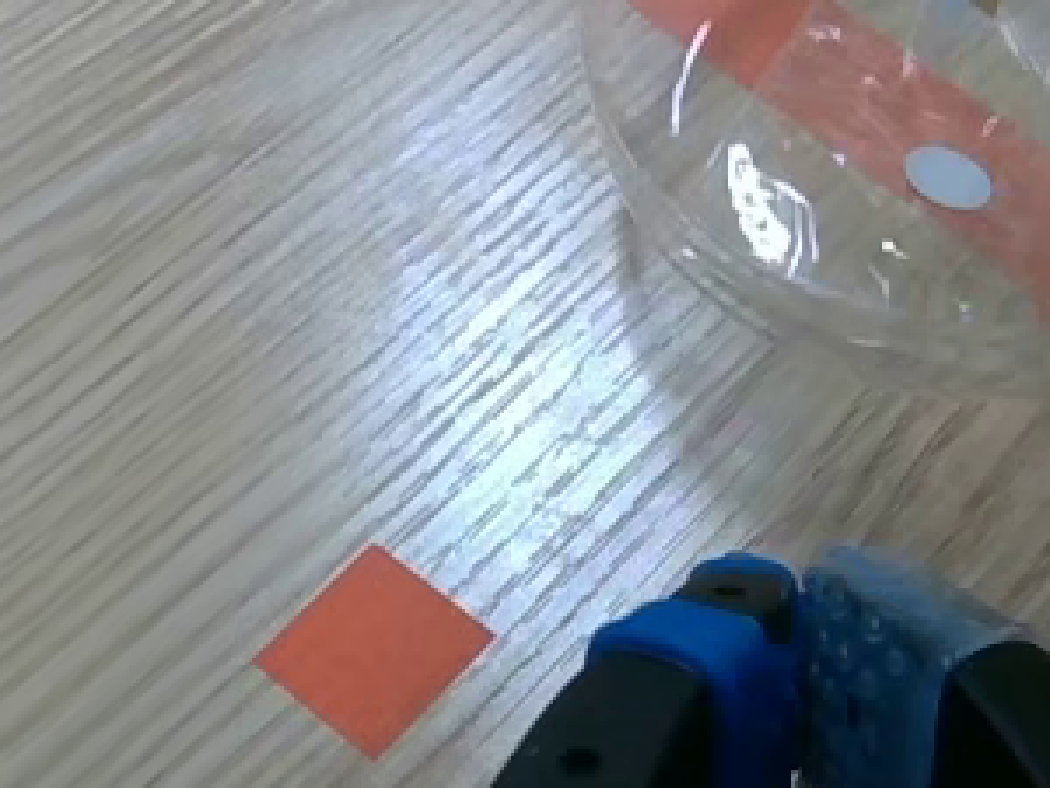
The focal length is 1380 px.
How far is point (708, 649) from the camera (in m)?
0.107
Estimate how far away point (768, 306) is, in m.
0.177
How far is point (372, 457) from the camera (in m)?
0.169
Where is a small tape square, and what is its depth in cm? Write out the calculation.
Pixel: (379, 646)
Edges: (313, 713), (431, 588)
Apparent span = sqrt((431 - 313)^2 + (713 - 588)^2) = 172 px
True span: about 1.9 cm
Depth = focal length * true span / apparent span = 1380 * 1.9 / 172 = 15.2 cm
